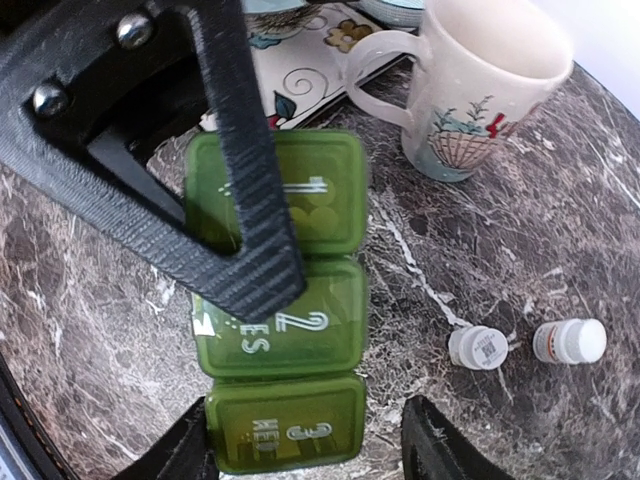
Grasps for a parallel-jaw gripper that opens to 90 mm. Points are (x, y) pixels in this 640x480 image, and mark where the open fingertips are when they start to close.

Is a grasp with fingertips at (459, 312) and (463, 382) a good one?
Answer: Yes

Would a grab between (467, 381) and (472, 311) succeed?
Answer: Yes

